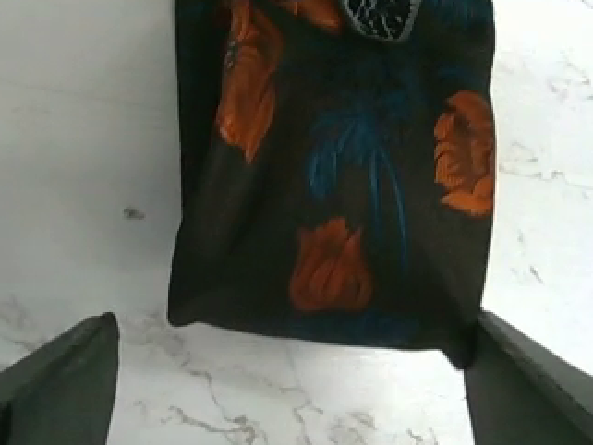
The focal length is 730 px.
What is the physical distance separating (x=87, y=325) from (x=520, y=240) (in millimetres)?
121

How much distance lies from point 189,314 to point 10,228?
6.2cm

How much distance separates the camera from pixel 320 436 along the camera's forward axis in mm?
202

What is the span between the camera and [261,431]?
19.9cm

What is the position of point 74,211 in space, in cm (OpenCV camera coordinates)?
(-5.6, -0.3, 18.3)

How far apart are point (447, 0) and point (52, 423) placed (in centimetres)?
12.4

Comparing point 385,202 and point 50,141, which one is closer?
point 385,202

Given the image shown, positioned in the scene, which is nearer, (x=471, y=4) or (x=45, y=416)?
(x=45, y=416)

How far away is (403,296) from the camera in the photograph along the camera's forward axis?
147 mm

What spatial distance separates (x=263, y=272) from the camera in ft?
0.47

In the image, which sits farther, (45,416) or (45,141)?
(45,141)

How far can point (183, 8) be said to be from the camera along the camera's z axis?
0.18m

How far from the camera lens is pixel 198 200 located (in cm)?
14.3

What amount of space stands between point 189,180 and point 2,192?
46 mm

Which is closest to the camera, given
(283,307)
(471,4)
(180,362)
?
(283,307)

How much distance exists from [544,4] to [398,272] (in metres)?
0.09

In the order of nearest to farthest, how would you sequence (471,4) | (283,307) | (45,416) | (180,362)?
(45,416) → (283,307) → (471,4) → (180,362)

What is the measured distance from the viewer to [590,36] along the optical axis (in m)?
0.20

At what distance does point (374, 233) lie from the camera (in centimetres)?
14.6

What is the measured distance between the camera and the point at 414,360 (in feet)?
0.66

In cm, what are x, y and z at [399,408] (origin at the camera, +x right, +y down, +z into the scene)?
(2.9, 5.3, 20.4)

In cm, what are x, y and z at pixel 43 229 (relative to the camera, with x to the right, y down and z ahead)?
(-6.4, 0.2, 18.2)

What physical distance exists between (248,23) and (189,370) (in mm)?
92
